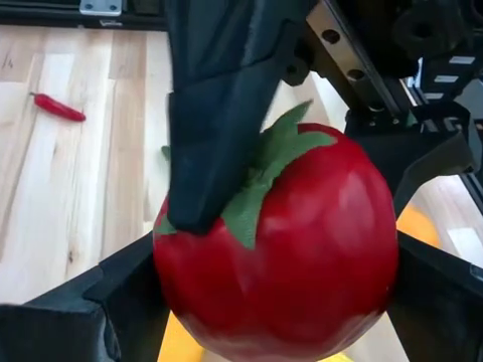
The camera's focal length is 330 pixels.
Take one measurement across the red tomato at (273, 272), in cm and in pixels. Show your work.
Physical size ≈ 5.7 cm
Endpoints: (192, 335), (386, 187)
Size in the image = √((386 - 192)² + (335 - 187)²) = 244 px
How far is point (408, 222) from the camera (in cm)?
27.7
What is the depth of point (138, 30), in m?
0.443
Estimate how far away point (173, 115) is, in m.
0.080
